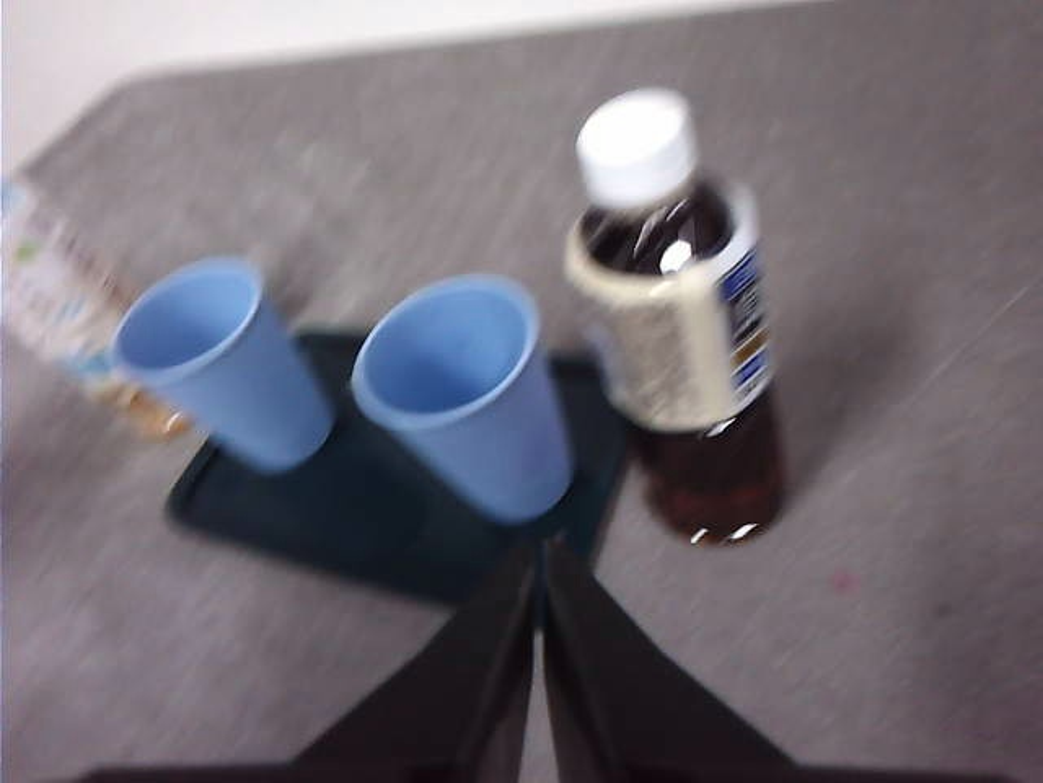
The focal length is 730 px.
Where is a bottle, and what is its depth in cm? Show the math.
Position in the image: (660, 253)
Edge pixels: (585, 327), (763, 307)
Size in pixels = sqrt((763 - 585)^2 + (327 - 307)^2) = 179 px
Real size: about 5.7 cm
Depth = focal length * real size / size in pixels = 730 * 5.7 / 179 = 23.2 cm
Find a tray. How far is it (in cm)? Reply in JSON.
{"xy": [360, 514], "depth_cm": 40.7}
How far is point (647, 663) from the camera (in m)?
0.083
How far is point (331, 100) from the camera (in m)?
0.745
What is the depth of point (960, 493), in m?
0.327
